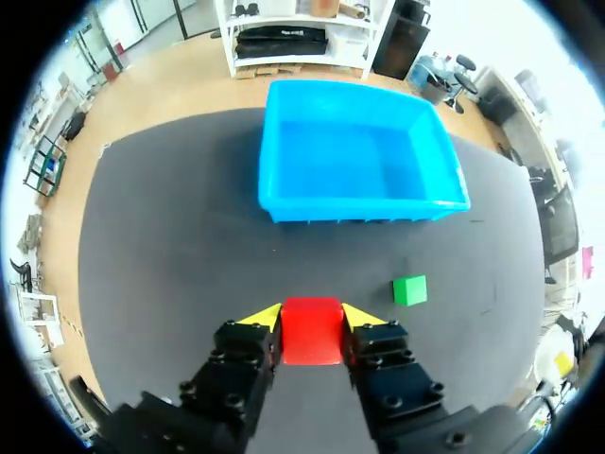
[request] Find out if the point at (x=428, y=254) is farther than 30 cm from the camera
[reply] no
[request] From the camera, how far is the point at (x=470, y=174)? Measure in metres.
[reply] Estimated at 0.275 m.
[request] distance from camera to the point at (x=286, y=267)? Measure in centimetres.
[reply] Roughly 21.5 cm.
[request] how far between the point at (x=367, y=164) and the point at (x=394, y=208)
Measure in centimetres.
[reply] Around 10.7 cm, point to point.
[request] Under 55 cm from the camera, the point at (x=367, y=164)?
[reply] yes
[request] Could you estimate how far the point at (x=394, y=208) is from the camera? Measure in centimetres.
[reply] 16.6 cm, roughly.
